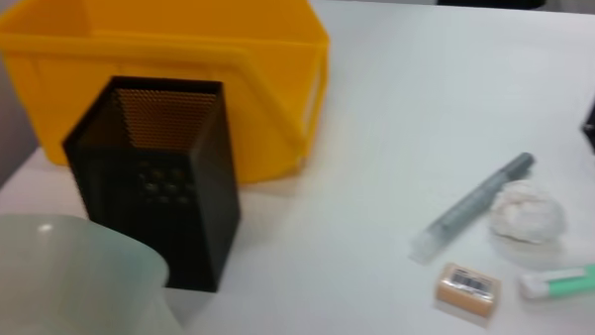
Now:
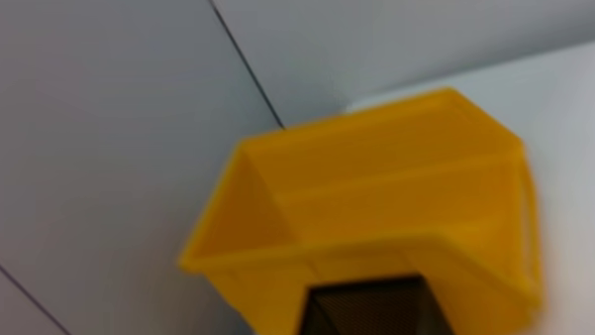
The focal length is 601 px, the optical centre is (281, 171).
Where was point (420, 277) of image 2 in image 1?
[219, 83]
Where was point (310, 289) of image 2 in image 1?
[113, 78]
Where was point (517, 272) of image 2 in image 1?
[296, 116]
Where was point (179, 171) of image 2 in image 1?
out of view
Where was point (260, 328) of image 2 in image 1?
[45, 137]
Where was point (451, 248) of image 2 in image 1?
[251, 72]
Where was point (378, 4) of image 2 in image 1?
out of view
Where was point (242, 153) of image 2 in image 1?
out of view
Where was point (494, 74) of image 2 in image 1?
[319, 1]
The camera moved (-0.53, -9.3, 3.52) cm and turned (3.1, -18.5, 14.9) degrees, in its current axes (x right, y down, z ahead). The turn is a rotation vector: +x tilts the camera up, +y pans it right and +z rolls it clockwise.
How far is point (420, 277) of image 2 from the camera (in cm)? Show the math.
Match in image 1: (219, 83)
Lens distortion: small
Corrected for the turn = (219, 83) rotated by (-3.1, 18.5, -14.9) degrees = (396, 108)
Disparity in y = 108 - 277 = -169 px
Pixels from centre = 108 - 171 = -63 px
Depth = (focal length * move down - pixels from centre * move ahead) / disparity = (601 * (-9.3) - (-63) * 3.52) / (-169) = (-5589.3 - (-221.76)) / (-169) = -5367.54 / (-169) = 31.8 cm
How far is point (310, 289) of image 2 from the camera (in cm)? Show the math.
Match in image 1: (113, 78)
Lens distortion: small
Corrected for the turn = (113, 78) rotated by (-3.1, 18.5, -14.9) degrees = (296, 134)
Disparity in y = 134 - 289 = -155 px
Pixels from centre = 134 - 171 = -37 px
Depth = (focal length * move down - pixels from centre * move ahead) / disparity = (601 * (-9.3) - (-37) * 3.52) / (-155) = (-5589.3 - (-130.24)) / (-155) = -5459.06 / (-155) = 35.2 cm
